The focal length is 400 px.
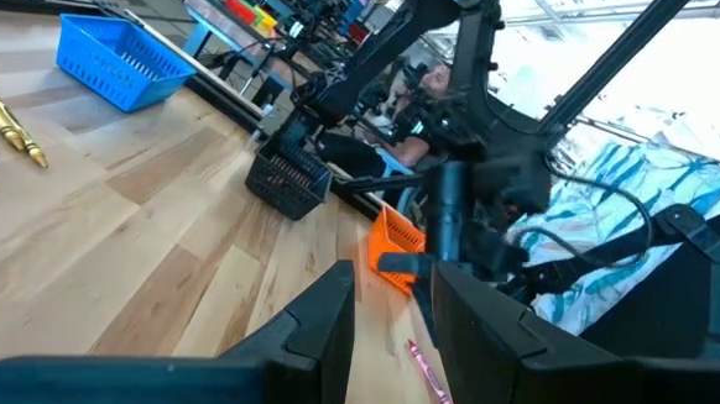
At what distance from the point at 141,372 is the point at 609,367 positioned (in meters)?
0.05

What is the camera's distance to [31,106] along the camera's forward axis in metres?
0.38

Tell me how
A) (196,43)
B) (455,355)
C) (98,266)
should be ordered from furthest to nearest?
(196,43) > (98,266) > (455,355)

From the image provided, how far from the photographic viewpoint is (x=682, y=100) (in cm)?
262.8

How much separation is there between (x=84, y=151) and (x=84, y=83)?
5.28 inches

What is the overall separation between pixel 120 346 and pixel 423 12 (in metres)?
0.55

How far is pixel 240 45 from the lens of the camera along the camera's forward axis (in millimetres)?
1695

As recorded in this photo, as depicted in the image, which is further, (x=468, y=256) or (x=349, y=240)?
(x=349, y=240)

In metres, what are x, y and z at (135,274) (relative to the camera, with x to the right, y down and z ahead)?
(-0.172, 0.056, 0.305)

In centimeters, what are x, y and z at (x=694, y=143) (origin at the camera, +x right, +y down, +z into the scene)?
(210.9, -36.6, 249.4)

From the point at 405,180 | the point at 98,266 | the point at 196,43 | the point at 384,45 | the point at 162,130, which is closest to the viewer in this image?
the point at 98,266

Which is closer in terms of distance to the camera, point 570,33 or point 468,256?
point 468,256

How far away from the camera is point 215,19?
5.351 ft

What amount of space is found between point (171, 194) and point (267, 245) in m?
0.12

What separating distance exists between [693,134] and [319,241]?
2.96 m

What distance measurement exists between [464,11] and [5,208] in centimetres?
53.5

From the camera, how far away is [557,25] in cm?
378.8

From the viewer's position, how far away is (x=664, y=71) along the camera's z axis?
2799 mm

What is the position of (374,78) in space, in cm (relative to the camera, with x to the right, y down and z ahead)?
(2.3, -20.3, 66.3)

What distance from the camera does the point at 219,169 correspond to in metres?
0.53

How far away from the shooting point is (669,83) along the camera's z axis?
2736mm

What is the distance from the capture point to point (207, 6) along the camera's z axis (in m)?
1.61

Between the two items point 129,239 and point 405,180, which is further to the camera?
point 405,180
